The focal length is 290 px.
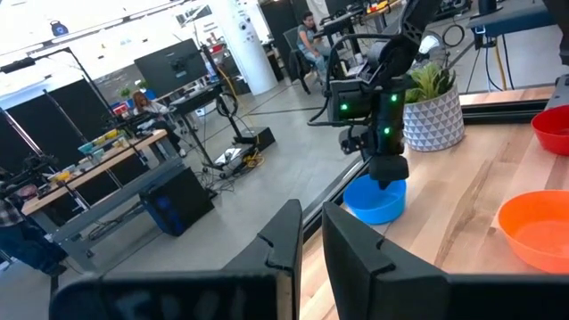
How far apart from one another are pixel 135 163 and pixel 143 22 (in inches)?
109.76

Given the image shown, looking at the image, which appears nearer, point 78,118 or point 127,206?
point 78,118

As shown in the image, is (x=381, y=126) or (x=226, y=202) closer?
(x=381, y=126)

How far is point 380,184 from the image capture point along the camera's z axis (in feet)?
1.873

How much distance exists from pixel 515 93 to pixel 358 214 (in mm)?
560

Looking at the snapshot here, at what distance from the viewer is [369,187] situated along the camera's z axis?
1.953ft

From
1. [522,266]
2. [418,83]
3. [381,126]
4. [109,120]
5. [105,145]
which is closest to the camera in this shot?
[522,266]

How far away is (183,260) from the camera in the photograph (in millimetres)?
2422

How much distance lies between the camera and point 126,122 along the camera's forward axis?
9.996 feet

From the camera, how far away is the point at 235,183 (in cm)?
342.0

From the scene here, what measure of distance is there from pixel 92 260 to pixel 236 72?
4278 millimetres

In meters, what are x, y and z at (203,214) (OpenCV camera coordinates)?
(-0.835, 0.564, 2.991)

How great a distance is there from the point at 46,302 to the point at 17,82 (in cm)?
248.7

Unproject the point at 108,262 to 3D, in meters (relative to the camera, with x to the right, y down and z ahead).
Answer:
(-1.792, 1.044, 2.915)

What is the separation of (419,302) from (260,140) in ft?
12.930

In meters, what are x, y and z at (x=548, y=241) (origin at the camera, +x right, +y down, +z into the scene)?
(0.345, 0.106, 0.370)

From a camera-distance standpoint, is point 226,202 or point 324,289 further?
point 226,202

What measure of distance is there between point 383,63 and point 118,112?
361.2cm

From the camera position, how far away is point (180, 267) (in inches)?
92.42

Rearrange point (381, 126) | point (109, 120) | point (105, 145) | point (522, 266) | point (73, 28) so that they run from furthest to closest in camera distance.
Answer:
point (73, 28)
point (109, 120)
point (105, 145)
point (381, 126)
point (522, 266)

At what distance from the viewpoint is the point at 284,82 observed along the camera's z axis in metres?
6.559

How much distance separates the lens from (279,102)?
546.6 centimetres

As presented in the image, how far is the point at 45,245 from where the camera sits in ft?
9.830
